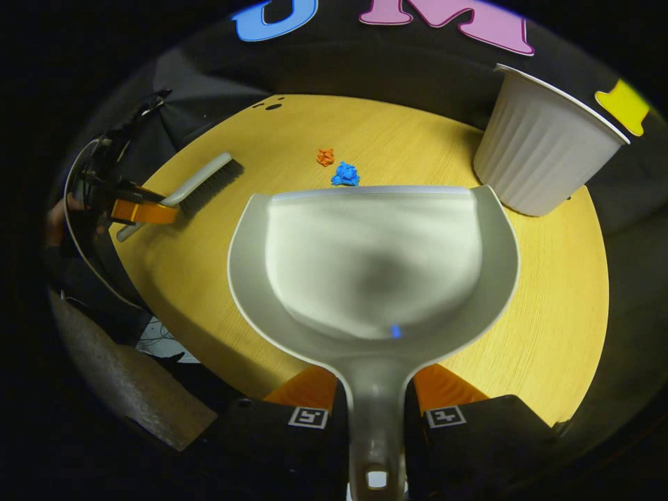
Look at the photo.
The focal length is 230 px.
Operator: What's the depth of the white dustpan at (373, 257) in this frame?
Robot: 170 mm
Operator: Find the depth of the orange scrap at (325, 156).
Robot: 351 mm
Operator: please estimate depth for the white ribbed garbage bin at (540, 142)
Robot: 145 mm
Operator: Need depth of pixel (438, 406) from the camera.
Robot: 66 mm
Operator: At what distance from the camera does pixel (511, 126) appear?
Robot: 176 mm
